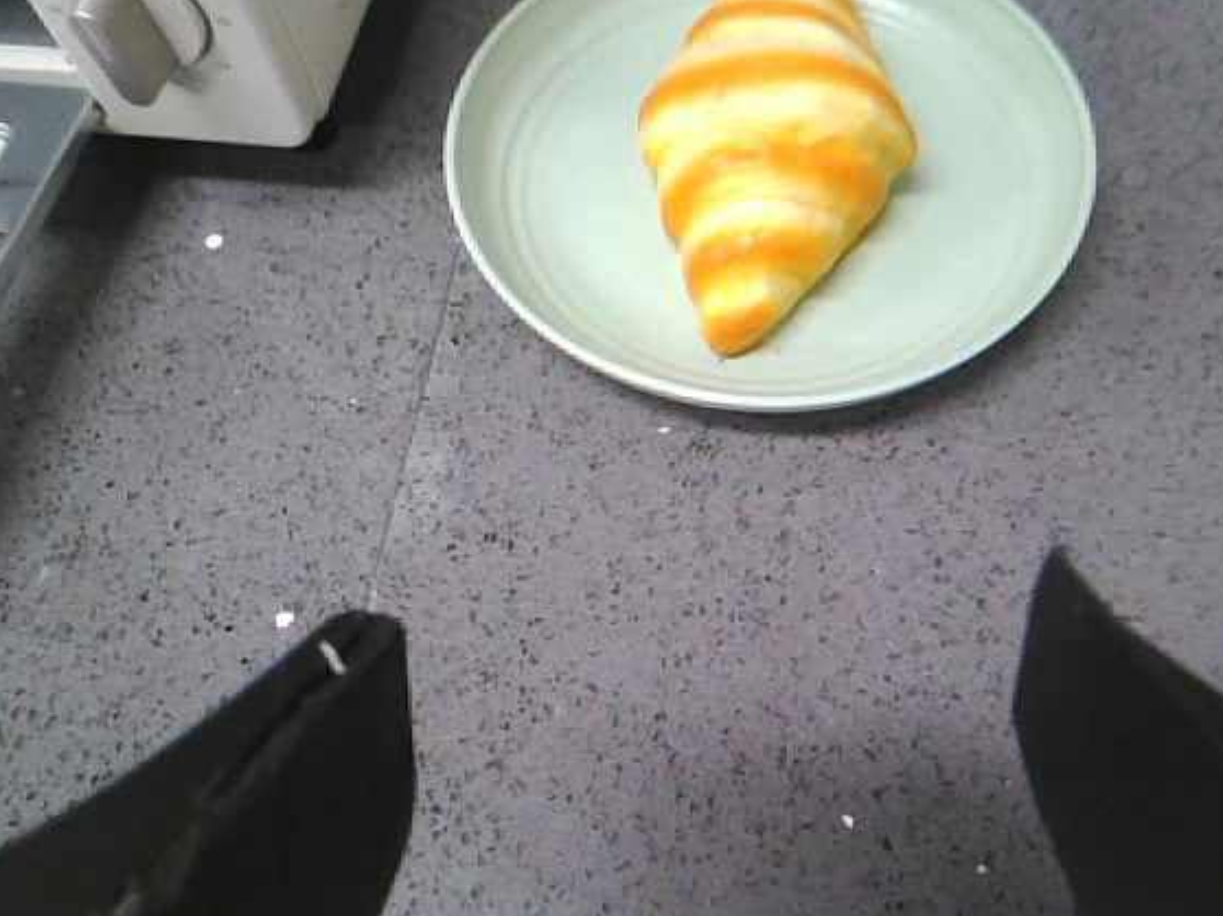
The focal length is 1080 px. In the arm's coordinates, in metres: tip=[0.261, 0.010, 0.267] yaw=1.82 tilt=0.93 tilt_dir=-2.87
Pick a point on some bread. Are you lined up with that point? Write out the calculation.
Bread: at (774, 126)
Spot straight below the gripper: (739, 896)
Error right in the picture ≈ 0.019 m
Error up in the picture ≈ 0.190 m
Picture right, in the arm's axes = (cos(yaw), sin(yaw)) = (cos(1.82), sin(1.82)) = (-0.247, 0.969)
Picture up, in the arm's axes = (-sin(yaw), cos(yaw)) = (-0.969, -0.247)
Move = error right × picture right + error up × picture up = 0.019 × (-0.247, 0.969) + 0.190 × (-0.969, -0.247) = (-0.189, -0.029) m
Target = tip + move = (0.261, 0.010) + (-0.189, -0.029) = (0.072, -0.019) m
Distance to move = √((-0.189)² + (-0.029)²) = 0.191 m
Lined up (within 0.02 m)? 0.191 ≥ 0.02, so no
